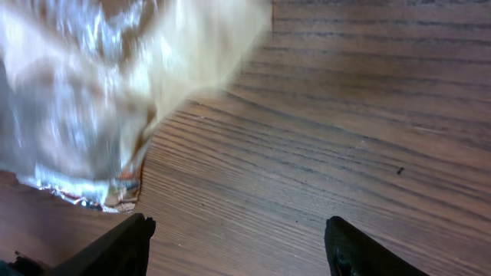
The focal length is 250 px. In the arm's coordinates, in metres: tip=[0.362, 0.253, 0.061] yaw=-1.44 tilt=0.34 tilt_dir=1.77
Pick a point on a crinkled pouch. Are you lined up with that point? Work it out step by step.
Crinkled pouch: at (108, 60)
Spot straight below the gripper: (281, 148)
Offset right in the picture ≈ -0.126 m
Offset up in the picture ≈ 0.046 m
Picture right, in the arm's axes = (cos(yaw), sin(yaw)) = (cos(-1.44), sin(-1.44)) = (0.130, -0.991)
Picture up, in the arm's axes = (-sin(yaw), cos(yaw)) = (0.991, 0.130)
Move = offset right × picture right + offset up × picture up = -0.126 × (0.130, -0.991) + 0.046 × (0.991, 0.130) = (0.029, 0.131) m
New position = tip + move = (0.362, 0.253) + (0.029, 0.131) = (0.391, 0.384) m
Distance to move = √(0.029² + 0.131²) = 0.134 m
Lined up (within 0.02 m)? 0.134 ≥ 0.02, so no
